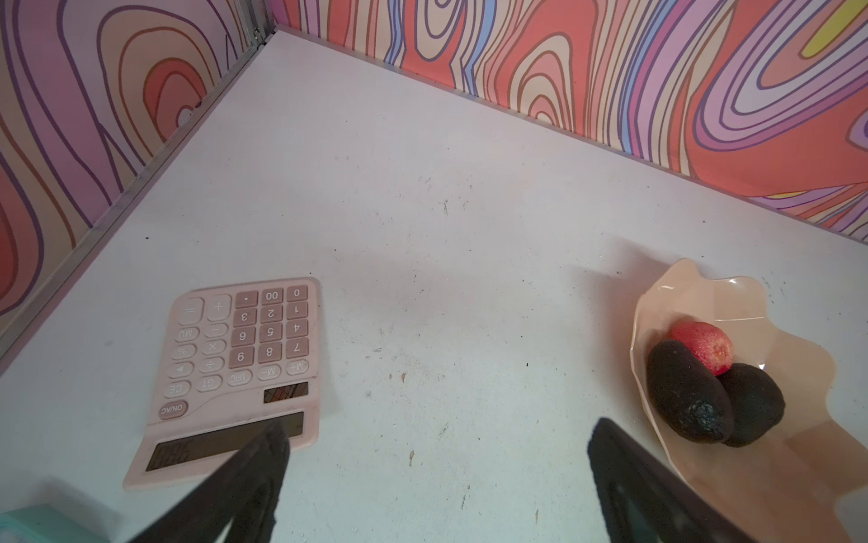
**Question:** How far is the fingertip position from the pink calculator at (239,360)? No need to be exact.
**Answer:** 0.23 m

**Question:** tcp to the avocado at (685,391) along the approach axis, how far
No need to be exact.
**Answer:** 0.14 m

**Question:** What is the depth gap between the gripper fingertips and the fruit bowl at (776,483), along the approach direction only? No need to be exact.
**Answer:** 0.11 m

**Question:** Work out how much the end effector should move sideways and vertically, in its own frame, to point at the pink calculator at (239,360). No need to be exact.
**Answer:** left 0.16 m, then down 0.09 m

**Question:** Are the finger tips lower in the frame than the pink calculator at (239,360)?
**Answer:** yes

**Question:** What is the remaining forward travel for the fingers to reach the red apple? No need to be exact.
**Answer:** 0.19 m

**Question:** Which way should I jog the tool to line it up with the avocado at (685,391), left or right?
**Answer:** right

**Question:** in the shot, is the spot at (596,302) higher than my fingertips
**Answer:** yes

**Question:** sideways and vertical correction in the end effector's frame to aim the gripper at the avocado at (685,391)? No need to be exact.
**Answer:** right 0.24 m, then down 0.14 m

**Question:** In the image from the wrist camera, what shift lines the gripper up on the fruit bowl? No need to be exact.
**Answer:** right 0.34 m, then down 0.22 m

